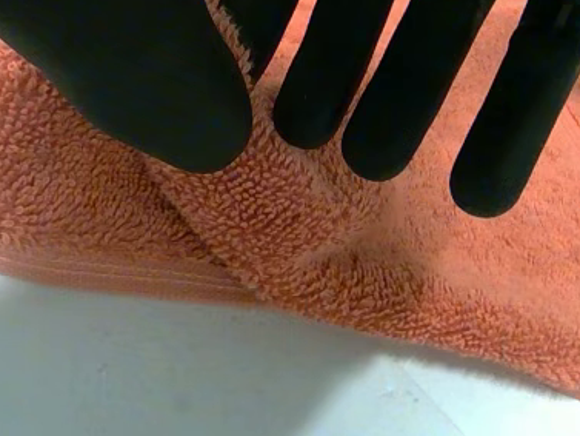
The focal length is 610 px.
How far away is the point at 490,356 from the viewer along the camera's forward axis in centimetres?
18.9

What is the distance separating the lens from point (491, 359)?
187 millimetres

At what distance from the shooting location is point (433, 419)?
0.539 feet

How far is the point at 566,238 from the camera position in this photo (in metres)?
0.250

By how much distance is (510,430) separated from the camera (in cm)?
17.4

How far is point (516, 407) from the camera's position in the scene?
0.591 ft
